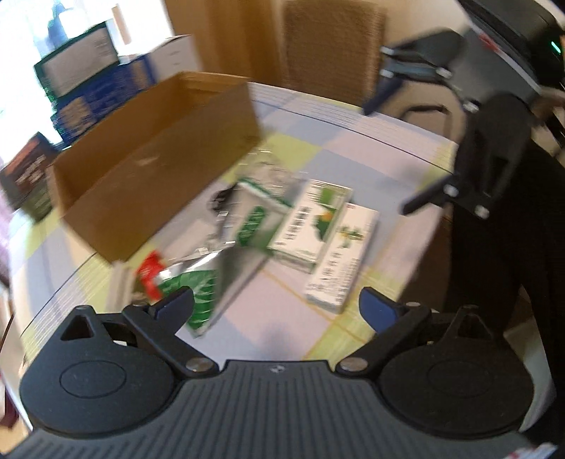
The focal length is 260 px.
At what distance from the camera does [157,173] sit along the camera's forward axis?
0.323 meters

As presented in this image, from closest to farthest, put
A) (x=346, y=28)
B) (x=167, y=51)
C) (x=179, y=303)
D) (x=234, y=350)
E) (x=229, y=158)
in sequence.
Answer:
(x=179, y=303), (x=234, y=350), (x=229, y=158), (x=167, y=51), (x=346, y=28)

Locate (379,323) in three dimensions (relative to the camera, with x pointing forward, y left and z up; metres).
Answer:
(0.111, -0.048, -0.046)

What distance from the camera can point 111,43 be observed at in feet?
1.263

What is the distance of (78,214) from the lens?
251 mm

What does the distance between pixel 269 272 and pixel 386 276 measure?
13.5cm

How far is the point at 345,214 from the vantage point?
11.85 inches

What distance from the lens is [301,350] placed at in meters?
0.243

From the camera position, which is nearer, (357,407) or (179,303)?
(357,407)

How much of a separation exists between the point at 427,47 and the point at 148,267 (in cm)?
38.9

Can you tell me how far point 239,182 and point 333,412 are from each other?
12.65 inches

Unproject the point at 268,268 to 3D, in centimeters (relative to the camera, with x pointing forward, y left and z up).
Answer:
(30.6, 1.1, -5.1)

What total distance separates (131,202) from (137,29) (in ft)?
3.003

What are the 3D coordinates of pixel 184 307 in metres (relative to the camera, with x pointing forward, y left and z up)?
(0.118, 0.045, -0.040)

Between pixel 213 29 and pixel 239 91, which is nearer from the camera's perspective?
pixel 239 91

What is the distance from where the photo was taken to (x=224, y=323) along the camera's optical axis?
0.271m

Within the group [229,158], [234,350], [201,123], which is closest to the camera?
[234,350]

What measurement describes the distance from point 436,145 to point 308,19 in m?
0.751

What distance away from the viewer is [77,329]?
6.6 cm

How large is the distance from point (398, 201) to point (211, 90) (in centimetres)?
37.7

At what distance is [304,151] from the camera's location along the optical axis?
0.428 meters

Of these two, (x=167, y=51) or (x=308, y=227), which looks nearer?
(x=308, y=227)

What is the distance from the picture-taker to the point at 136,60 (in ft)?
1.502
